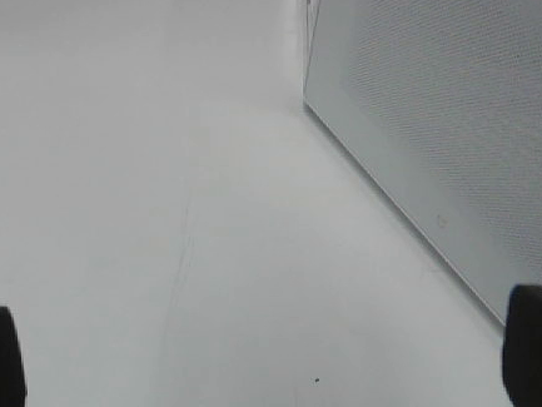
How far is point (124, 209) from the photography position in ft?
1.431

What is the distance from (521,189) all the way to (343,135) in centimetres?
17.2

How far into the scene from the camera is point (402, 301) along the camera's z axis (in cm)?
39.4

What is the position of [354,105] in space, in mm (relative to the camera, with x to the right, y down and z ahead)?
(61, -71, 449)

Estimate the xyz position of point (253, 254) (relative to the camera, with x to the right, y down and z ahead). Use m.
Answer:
(-0.012, 0.034, 0.414)

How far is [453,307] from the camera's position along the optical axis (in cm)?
39.3

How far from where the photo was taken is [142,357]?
36.3 cm

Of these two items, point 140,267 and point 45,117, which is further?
point 45,117

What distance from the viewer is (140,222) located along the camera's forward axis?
429mm

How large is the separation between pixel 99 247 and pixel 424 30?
0.812 ft

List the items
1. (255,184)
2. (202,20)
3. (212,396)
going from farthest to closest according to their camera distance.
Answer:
(202,20)
(255,184)
(212,396)

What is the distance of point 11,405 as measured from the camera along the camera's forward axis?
116 mm

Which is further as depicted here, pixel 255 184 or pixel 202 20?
pixel 202 20

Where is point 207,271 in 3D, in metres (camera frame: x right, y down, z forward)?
(-0.042, 0.044, 0.404)

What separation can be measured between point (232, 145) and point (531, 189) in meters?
0.234

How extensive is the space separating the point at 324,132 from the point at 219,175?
0.319ft

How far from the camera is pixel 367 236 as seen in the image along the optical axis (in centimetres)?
42.8

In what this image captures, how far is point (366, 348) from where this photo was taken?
1.220ft

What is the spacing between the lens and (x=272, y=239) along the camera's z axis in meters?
0.423

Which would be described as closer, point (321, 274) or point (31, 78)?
point (321, 274)

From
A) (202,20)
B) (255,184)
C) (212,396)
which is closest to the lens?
(212,396)

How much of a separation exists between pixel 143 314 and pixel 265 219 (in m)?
0.108

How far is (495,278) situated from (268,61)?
28.2cm
